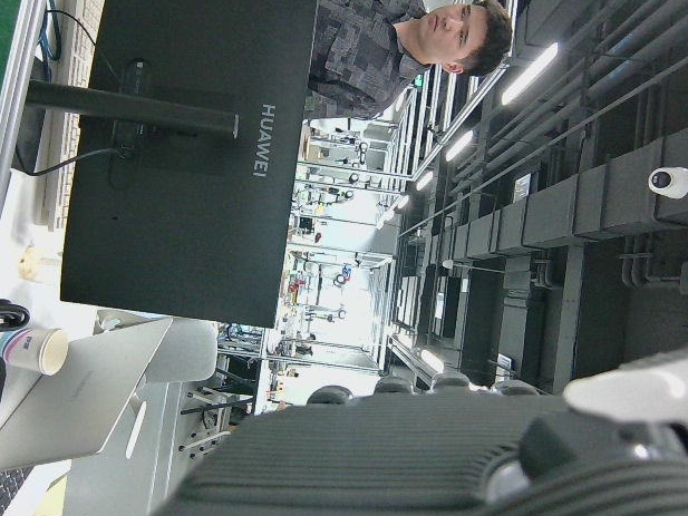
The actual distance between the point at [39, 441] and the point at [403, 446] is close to 33.7in.
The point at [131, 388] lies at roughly 32.7in from the camera.
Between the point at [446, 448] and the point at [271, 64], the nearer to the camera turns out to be the point at [446, 448].
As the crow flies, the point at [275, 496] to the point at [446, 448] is 1.2in.
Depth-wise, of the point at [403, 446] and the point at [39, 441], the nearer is the point at [403, 446].
